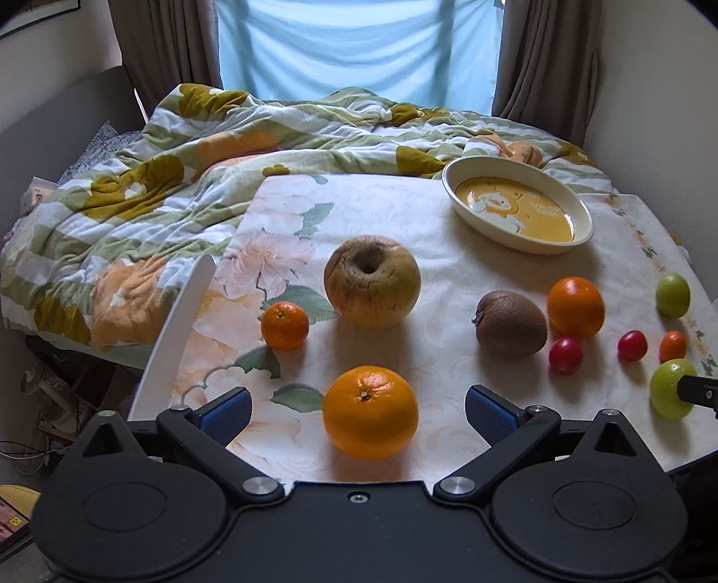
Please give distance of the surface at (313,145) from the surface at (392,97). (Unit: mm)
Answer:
761 mm
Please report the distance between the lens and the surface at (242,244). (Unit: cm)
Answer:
32.2 cm
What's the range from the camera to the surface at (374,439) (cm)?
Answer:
17.3 cm
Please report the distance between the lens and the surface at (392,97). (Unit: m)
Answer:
1.307 m
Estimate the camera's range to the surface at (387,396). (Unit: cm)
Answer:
17.8 cm
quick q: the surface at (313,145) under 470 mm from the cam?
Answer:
No
